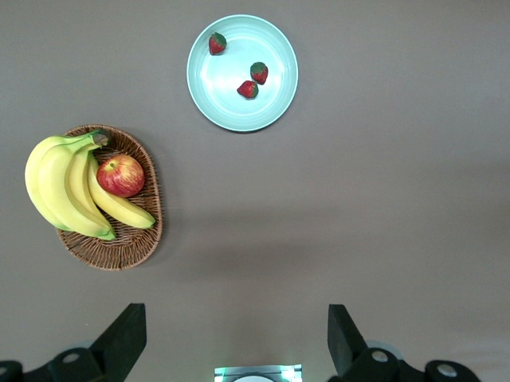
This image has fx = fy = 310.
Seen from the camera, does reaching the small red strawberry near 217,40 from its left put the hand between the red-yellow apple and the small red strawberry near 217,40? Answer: Yes
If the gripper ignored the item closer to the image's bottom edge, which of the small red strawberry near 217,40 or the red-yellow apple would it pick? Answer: The small red strawberry
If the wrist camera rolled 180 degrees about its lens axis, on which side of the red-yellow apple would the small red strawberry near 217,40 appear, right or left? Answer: Left
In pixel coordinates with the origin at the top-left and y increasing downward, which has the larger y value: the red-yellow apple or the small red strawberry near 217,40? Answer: The red-yellow apple
